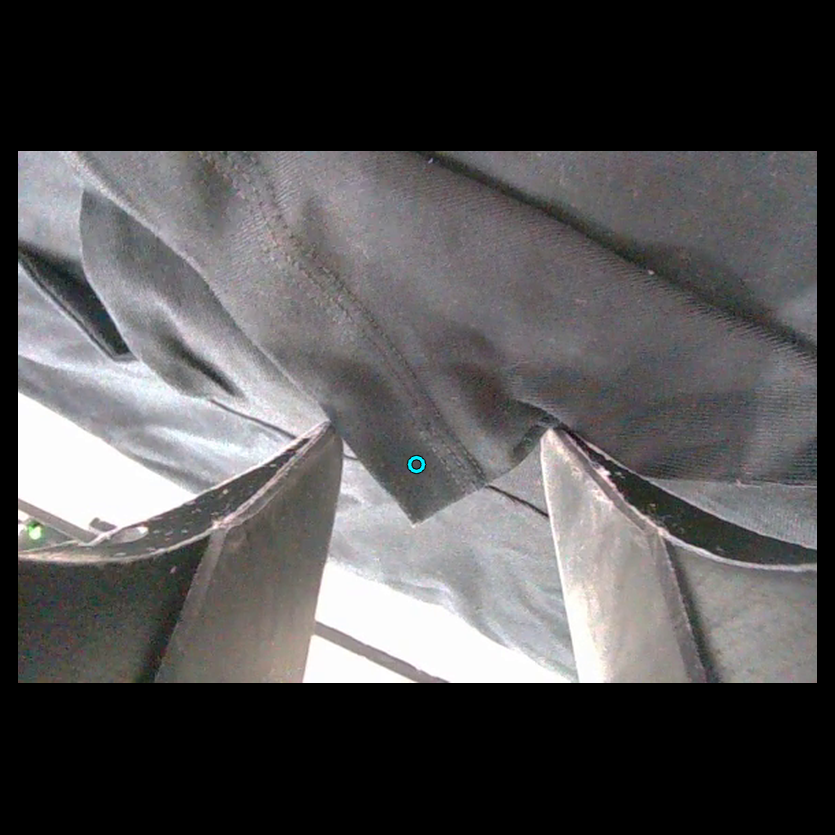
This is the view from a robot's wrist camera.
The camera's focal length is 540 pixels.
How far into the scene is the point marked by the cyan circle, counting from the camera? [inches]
5.7 in
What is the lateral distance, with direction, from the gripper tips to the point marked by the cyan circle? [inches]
Left: 0.3 in
